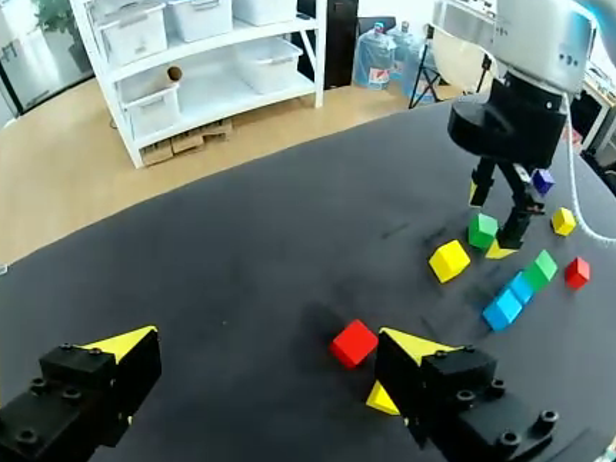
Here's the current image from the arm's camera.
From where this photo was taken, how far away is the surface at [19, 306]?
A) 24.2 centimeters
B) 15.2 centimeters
A
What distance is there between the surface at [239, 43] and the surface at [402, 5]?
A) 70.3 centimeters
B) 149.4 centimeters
B
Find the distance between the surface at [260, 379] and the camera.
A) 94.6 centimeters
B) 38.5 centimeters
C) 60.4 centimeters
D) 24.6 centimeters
D
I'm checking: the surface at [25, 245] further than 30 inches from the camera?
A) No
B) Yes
B
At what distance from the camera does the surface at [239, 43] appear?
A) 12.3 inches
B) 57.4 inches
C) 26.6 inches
B
